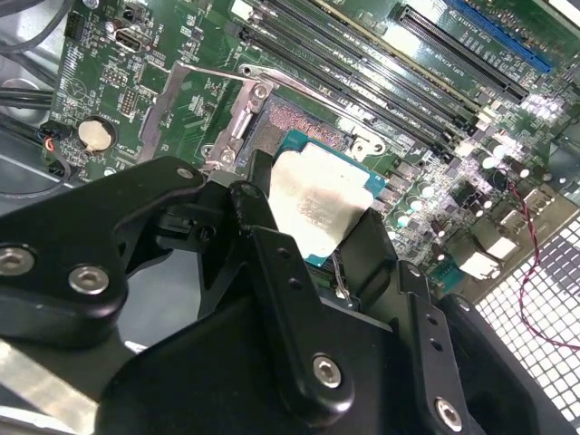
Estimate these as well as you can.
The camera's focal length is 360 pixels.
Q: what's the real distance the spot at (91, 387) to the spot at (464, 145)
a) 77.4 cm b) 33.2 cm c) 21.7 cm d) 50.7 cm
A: c
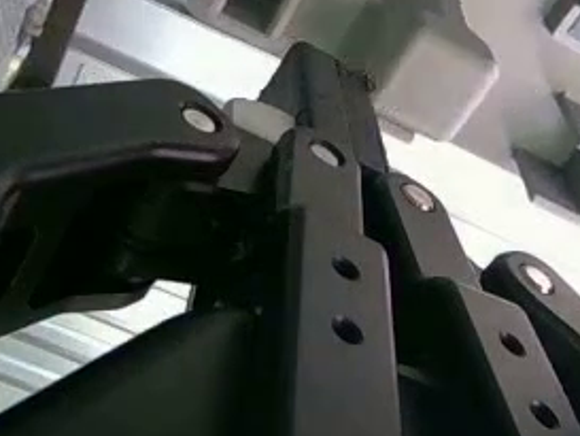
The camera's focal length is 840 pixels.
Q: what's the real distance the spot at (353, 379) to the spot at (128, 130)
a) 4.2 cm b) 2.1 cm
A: a
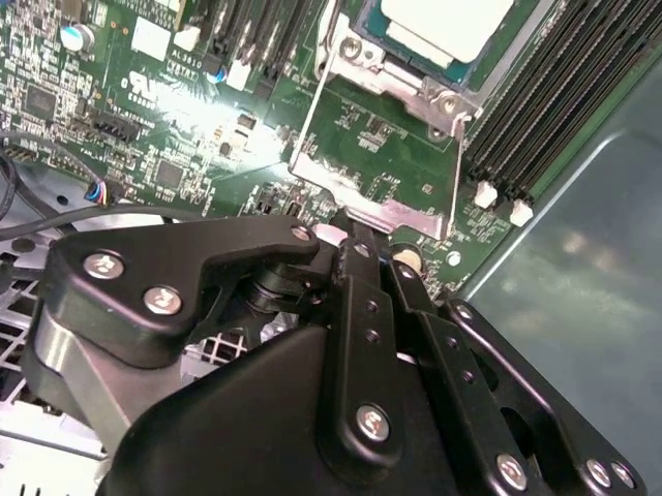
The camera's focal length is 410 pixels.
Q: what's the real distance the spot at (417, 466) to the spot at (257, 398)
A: 2.9 cm
